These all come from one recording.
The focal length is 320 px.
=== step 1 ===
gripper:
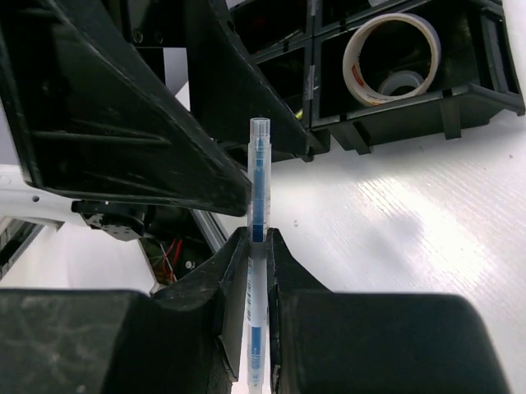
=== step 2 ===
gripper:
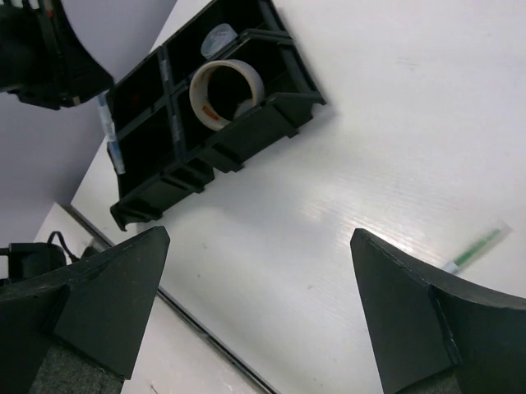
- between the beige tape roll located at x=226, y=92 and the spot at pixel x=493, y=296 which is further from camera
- the beige tape roll located at x=226, y=92
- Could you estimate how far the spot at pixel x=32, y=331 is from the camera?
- 2.7 in
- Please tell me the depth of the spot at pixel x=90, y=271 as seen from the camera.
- 3.6 in
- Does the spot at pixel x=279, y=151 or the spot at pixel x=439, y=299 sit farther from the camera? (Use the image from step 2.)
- the spot at pixel x=279, y=151
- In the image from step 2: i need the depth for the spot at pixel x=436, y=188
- 12.1 in
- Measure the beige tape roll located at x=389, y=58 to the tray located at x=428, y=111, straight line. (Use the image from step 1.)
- 4.7 in
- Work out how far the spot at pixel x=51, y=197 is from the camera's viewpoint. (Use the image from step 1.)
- 14.0 in
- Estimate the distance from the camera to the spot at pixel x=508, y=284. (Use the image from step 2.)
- 10.1 in
